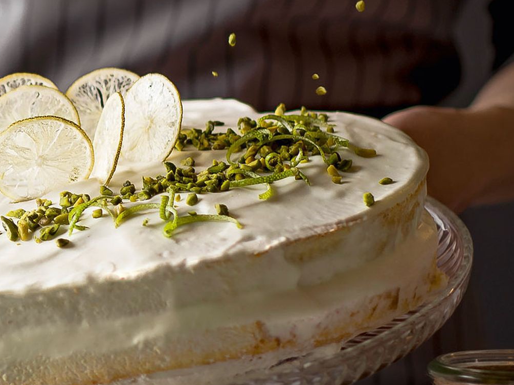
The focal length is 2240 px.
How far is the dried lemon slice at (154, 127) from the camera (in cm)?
100.1
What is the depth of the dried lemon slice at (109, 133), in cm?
99.1
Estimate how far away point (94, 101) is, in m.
1.055
